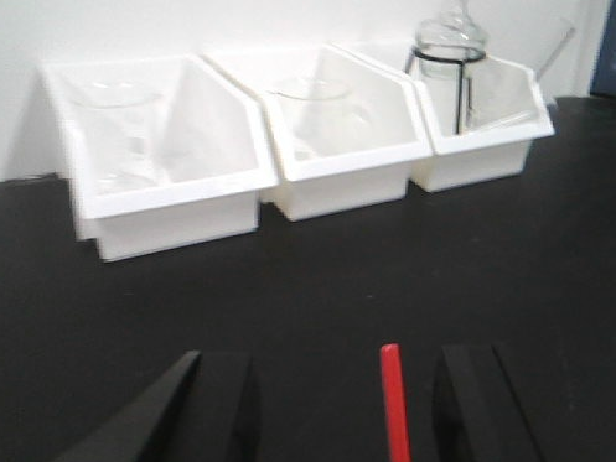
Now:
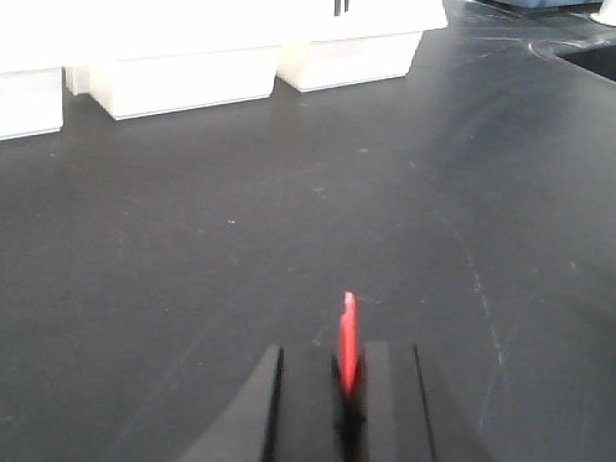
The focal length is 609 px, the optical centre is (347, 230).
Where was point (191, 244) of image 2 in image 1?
[341, 312]
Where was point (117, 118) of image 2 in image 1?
[292, 220]
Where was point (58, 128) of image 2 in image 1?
[253, 229]
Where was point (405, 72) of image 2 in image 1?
[520, 171]
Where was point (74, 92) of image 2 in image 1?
[263, 202]
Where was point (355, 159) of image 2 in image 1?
[468, 247]
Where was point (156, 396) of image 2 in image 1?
[318, 412]
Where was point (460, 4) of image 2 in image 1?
[581, 101]
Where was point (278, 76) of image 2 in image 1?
[410, 180]
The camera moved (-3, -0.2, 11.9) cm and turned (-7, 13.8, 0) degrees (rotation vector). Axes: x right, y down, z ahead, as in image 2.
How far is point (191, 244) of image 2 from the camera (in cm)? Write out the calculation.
Match in image 1: (341, 312)
Lens distortion: small
Without the rotation = (341, 312) rotated by (7, -13.8, 0) degrees = (192, 238)
Parallax in y = 238 − 244 = -6 px, too small to triangulate
Depth by eye ≈ 32.5 cm
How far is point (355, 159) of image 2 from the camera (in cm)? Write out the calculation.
Match in image 1: (468, 247)
Lens distortion: small
Without the rotation = (468, 247) rotated by (7, -13.8, 0) degrees = (320, 172)
Parallax in x = 320 − 355 = -35 px
Pixels from centre = 320 − 347 = -27 px
Depth = (focal length × move right − pixels from centre × move ahead) / parallax = (609 × (-3) − (-27) × 11.9) / (-35) = (-1827 − (-321.3)) / (-35) = -1505.7 / (-35) = 43.0 cm
